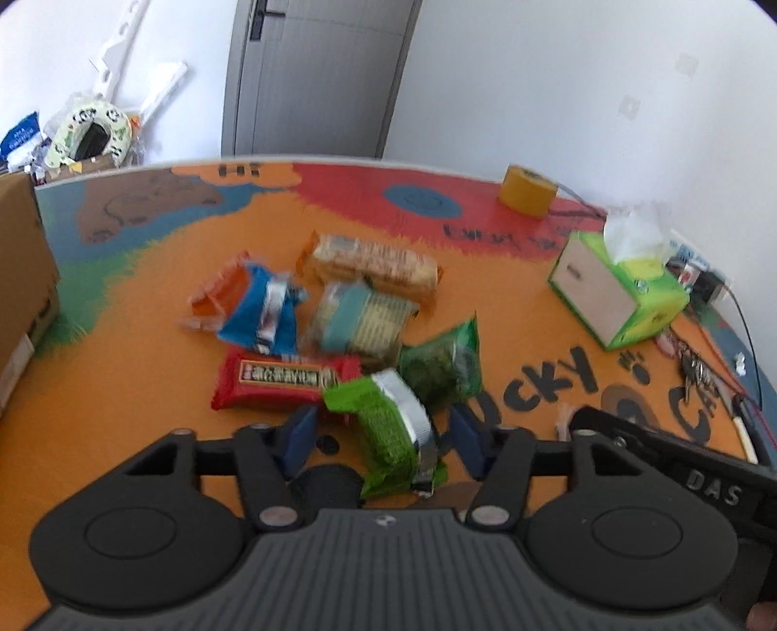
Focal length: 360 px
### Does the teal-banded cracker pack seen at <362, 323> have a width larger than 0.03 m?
yes

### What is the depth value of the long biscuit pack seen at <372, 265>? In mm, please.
approximately 233 mm

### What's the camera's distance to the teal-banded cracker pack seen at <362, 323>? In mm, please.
approximately 193 mm

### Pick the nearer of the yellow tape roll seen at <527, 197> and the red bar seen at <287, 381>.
the red bar

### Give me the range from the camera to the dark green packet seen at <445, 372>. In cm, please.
approximately 16.2 cm

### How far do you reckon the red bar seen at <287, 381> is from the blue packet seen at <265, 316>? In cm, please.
approximately 4.0 cm

